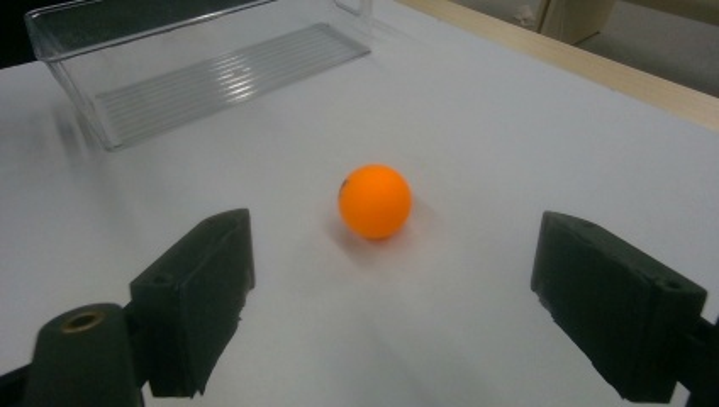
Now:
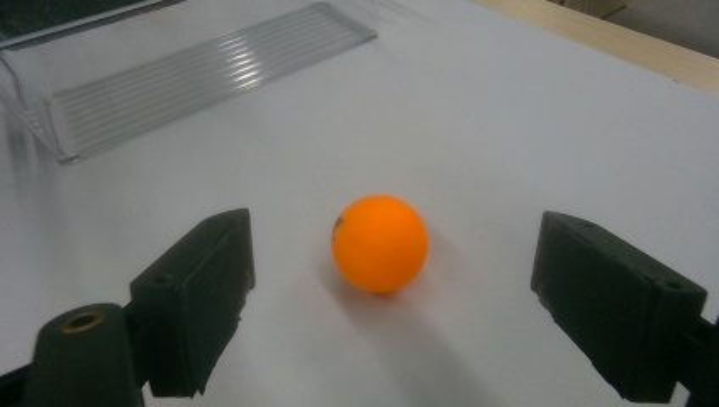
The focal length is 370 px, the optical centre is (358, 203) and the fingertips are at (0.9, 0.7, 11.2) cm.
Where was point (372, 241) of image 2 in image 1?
[370, 195]
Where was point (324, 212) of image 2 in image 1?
[330, 186]
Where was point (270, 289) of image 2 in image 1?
[287, 240]
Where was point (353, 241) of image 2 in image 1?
[355, 197]
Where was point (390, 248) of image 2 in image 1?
[384, 201]
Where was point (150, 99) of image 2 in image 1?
[179, 100]
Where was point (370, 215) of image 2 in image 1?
[369, 178]
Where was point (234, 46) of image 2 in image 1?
[250, 58]
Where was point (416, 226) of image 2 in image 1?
[404, 189]
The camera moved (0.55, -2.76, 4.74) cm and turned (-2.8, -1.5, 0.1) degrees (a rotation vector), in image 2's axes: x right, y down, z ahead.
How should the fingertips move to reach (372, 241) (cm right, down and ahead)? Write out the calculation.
Match in image 1: (370, 195)
Lens distortion: small
With the camera's turn undone = (370, 195) rotated by (2.8, 1.5, -0.1) degrees = (380, 177)
Shift in y = 177 − 241 = -64 px
Pixels from centre = 177 − 203 = -26 px
Depth = (focal length × move down − pixels from centre × move ahead) / shift = (370 × (-2.76) − (-26) × 4.74) / (-64) = (-1021.2 − (-123.24)) / (-64) = -897.96 / (-64) = 14.0 cm
Right of the camera = (x − centre x) × depth / focal length = (372 − 358) × 14.0 / 370 = 0.5 cm
Down from the camera = (y − centre y) × depth / focal length = (241 − 203) × 14.0 / 370 = 1.4 cm
From the fingertips = (right, down, depth) − fingertips = (0.5, 1.4, 14.0) − (0.9, 0.7, 11.2) = (-0.4, 0.7, 2.8) cm
Between the fingers? no
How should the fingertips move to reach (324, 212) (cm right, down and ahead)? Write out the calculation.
Match in image 1: (330, 186)
Lens distortion: small
With the camera's turn undone = (330, 186) rotated by (2.8, 1.5, -0.1) degrees = (340, 168)
Shift in y = 168 − 212 = -44 px
Pixels from centre = 168 − 203 = -35 px
Depth = (focal length × move down − pixels from centre × move ahead) / shift = (370 × (-2.76) − (-35) × 4.74) / (-44) = (-1021.2 − (-165.9)) / (-44) = -855.3 / (-44) = 19.4 cm
Right of the camera = (x − centre x) × depth / focal length = (324 − 358) × 19.4 / 370 = -1.8 cm
Down from the camera = (y − centre y) × depth / focal length = (212 − 203) × 19.4 / 370 = 0.5 cm
From the fingertips = (right, down, depth) − fingertips = (-1.8, 0.5, 19.4) − (0.9, 0.7, 11.2) = (-2.7, -0.2, 8.2) cm
Between the fingers? no
